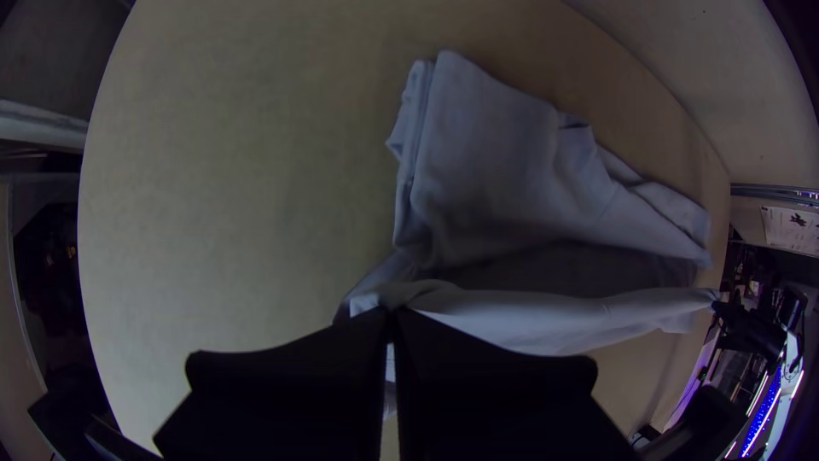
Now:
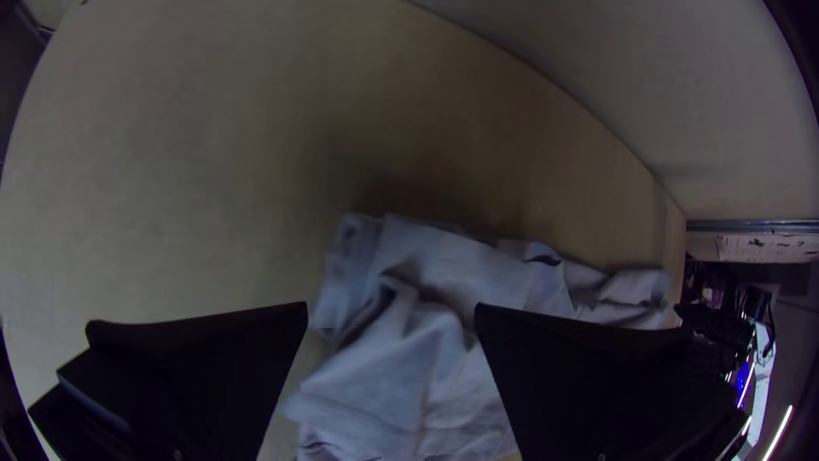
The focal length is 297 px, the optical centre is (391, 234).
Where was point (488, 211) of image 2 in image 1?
[526, 87]
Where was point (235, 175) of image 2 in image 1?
[336, 41]
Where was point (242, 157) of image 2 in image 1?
[341, 31]
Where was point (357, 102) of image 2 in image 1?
[421, 5]
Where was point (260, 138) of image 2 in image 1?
[354, 21]
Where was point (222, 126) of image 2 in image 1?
[325, 14]
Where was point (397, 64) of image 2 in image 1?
out of view
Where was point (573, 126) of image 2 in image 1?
[600, 47]
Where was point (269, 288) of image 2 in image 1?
[358, 113]
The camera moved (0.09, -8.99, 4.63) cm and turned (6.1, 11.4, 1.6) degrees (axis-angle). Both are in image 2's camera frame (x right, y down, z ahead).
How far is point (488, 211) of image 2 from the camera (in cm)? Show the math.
Same point in image 1: (526, 87)
Lens distortion: too large to triangulate
Estimated depth: about 19.8 cm
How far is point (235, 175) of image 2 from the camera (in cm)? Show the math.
Same point in image 1: (336, 41)
Lens distortion: too large to triangulate
Estimated depth: about 13.6 cm
